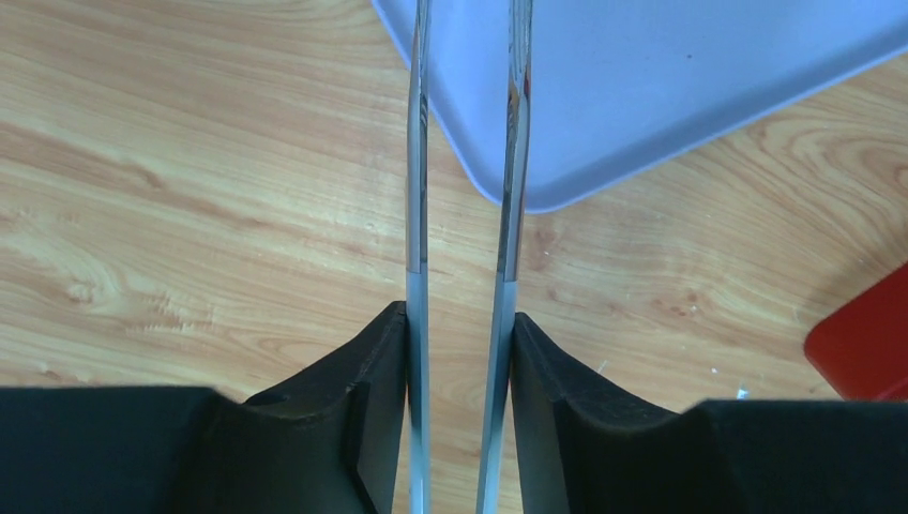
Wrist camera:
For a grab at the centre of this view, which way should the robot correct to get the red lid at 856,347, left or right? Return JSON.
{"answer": "right"}
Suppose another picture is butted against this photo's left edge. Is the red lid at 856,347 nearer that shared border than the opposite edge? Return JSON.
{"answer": "no"}
